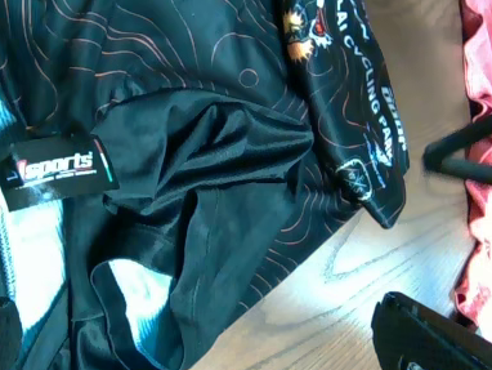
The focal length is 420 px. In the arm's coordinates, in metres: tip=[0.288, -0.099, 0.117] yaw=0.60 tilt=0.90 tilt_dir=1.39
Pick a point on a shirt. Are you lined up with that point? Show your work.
Shirt: pixel (195, 156)
Spot straight below the gripper: (8, 267)
Offset right in the image ≈ 0.100 m
Offset up in the image ≈ 0.061 m
Image right, in the arm's axes = (cos(yaw), sin(yaw)) = (cos(0.60), sin(0.60)) = (0.825, 0.565)
Image up, in the arm's axes = (-sin(yaw), cos(yaw)) = (-0.565, 0.825)
Move = offset right × image right + offset up × image up = 0.100 × (0.825, 0.565) + 0.061 × (-0.565, 0.825) = (0.048, 0.107) m
Target = tip + move = (0.288, -0.099) + (0.048, 0.107) = (0.336, 0.008) m
Length of the move = √(0.048² + 0.107²) = 0.117 m
Lined up (within 0.02 m)? 0.117 ≥ 0.02, so no
